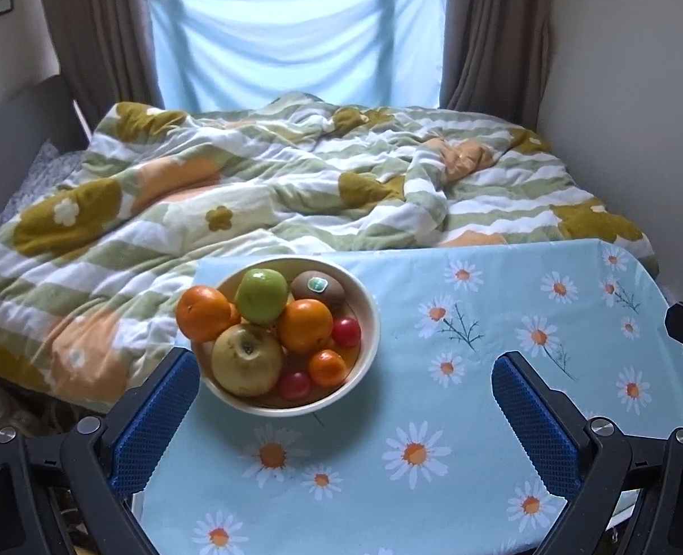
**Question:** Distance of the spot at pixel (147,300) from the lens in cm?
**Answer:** 65.0 centimetres

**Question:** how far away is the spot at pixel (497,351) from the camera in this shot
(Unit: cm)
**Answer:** 36.3 centimetres

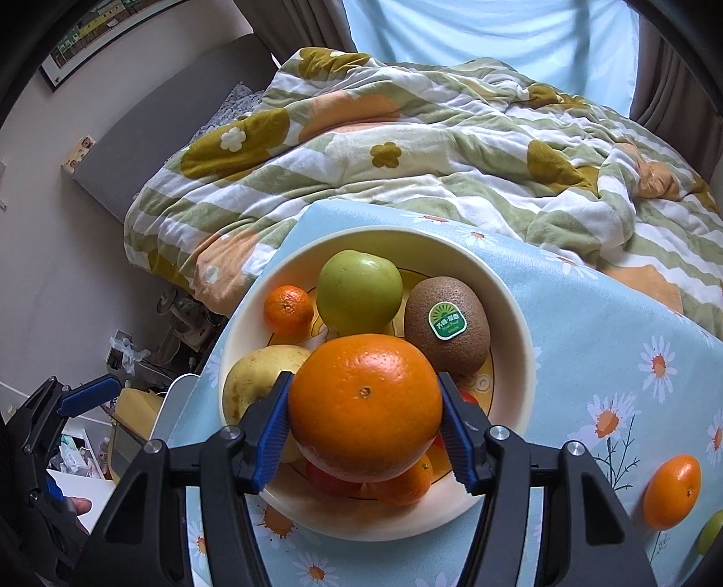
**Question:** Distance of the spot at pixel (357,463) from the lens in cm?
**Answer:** 8.1 centimetres

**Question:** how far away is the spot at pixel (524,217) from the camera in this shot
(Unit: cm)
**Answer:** 39.9 centimetres

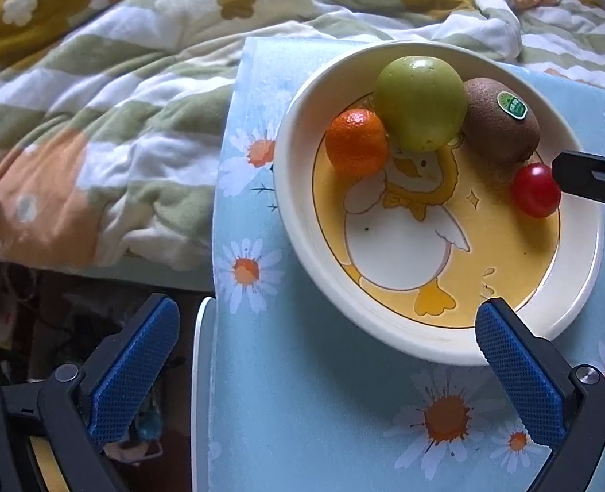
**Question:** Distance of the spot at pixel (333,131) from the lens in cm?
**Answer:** 16.9 centimetres

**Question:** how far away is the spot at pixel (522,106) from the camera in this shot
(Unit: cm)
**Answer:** 17.2 centimetres

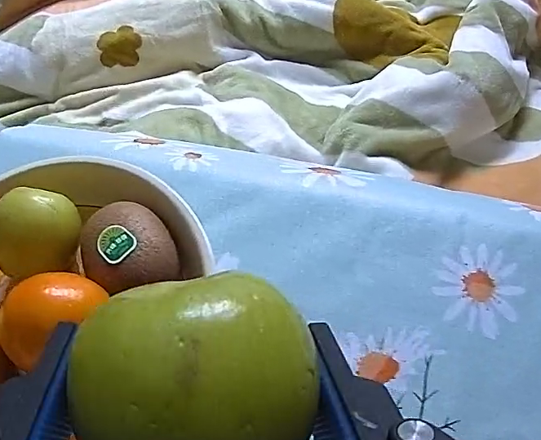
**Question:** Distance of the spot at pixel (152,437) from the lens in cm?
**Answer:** 8.0 centimetres

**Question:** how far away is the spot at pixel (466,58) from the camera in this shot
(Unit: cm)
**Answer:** 52.2 centimetres

